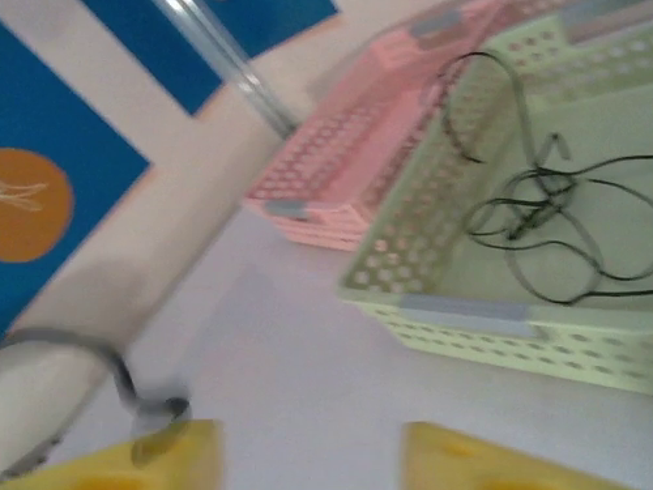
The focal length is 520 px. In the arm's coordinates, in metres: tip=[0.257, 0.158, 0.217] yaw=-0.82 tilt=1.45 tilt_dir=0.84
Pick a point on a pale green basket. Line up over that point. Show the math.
Pale green basket: at (636, 90)
Where the gripper would land: below the picture
Error right in the picture ≈ 0.182 m
Error up in the picture ≈ 0.354 m
Picture right, in the arm's axes = (cos(yaw), sin(yaw)) = (cos(-0.82), sin(-0.82)) = (0.682, -0.731)
Picture up, in the arm's axes = (-sin(yaw), cos(yaw)) = (0.731, 0.682)
Move = error right × picture right + error up × picture up = 0.182 × (0.682, -0.731) + 0.354 × (0.731, 0.682) = (0.383, 0.108) m
Goal = tip + move = (0.257, 0.158) + (0.383, 0.108) = (0.640, 0.266) m
Length of the move = √(0.383² + 0.108²) = 0.398 m
Lined up to begin with (within 0.02 m)? 0.398 ≥ 0.02, so no
